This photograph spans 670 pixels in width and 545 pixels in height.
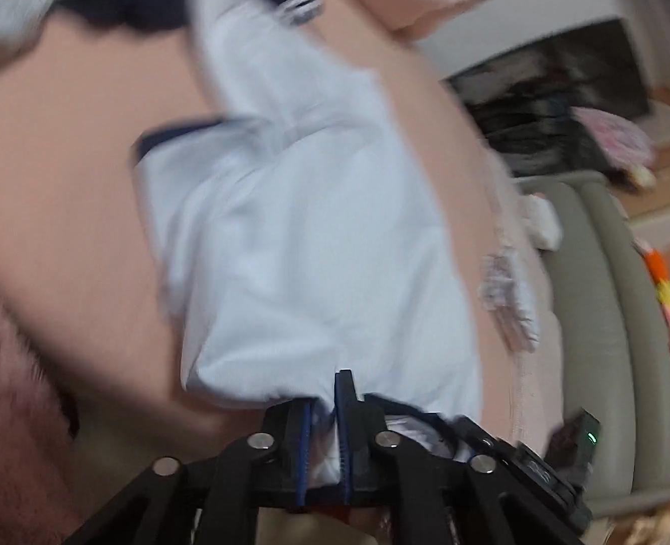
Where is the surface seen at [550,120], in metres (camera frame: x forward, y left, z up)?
(1.572, -1.501, 1.097)

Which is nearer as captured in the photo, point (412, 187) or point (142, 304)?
point (142, 304)

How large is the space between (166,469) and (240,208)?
0.13 meters

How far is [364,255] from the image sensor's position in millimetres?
222

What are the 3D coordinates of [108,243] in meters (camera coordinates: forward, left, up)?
(0.112, 0.102, 0.015)

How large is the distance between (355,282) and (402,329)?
59mm

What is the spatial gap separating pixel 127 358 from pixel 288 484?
90mm

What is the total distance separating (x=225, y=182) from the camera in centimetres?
16.1

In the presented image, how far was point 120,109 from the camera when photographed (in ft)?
0.42

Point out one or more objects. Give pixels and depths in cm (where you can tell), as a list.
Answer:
- white shirt [307,247]: 18.3 cm
- grey padded headboard [599,288]
- bed [51,157]

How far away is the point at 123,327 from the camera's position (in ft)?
0.35

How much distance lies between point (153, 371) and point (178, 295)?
3.7 centimetres

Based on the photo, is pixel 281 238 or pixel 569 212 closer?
pixel 281 238

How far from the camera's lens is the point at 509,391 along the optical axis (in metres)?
0.51

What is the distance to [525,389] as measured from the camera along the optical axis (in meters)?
0.53

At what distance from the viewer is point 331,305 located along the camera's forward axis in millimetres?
187

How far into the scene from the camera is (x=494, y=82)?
5.111 ft

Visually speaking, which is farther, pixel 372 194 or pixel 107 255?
pixel 372 194
